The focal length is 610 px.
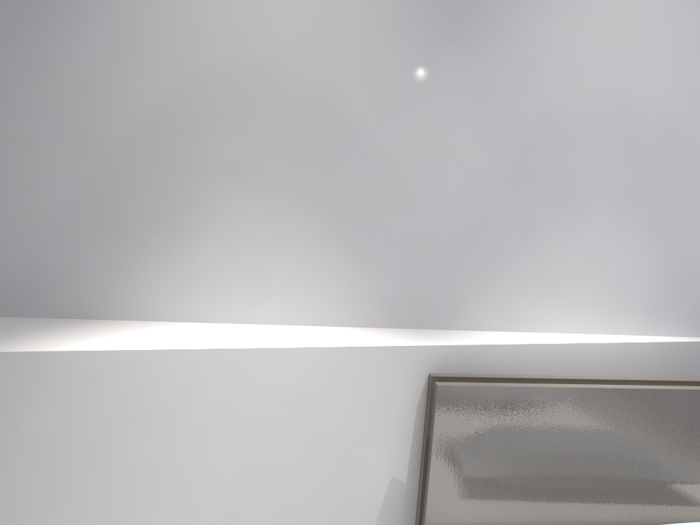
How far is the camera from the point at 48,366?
4.49 ft

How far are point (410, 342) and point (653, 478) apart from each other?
0.78 m

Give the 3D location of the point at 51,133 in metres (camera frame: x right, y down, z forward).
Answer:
(-0.74, -0.32, 1.50)

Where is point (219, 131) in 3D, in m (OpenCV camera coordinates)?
(-0.33, -0.33, 1.55)

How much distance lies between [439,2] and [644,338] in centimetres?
114

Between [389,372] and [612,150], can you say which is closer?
[389,372]

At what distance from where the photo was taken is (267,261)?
1635 millimetres

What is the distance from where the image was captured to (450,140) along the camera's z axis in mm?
1635

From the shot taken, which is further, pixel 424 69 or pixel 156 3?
pixel 424 69

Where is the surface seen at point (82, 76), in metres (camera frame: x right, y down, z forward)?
(-0.65, -0.46, 1.48)

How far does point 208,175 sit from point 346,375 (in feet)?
2.06

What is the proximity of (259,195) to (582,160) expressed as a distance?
903 mm

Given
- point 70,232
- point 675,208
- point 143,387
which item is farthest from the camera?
point 675,208

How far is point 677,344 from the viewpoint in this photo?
5.92 feet

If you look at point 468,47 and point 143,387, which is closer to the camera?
point 143,387

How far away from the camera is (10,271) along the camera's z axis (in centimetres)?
155

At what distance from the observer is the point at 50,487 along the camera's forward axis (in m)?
1.43

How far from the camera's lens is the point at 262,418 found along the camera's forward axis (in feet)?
5.00

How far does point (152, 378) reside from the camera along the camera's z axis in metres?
1.43

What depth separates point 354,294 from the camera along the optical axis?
1.69 metres

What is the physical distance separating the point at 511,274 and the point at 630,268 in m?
0.37

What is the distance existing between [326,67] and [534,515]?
1.31 metres

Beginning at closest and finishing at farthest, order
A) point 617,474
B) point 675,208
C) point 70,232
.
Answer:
1. point 70,232
2. point 617,474
3. point 675,208
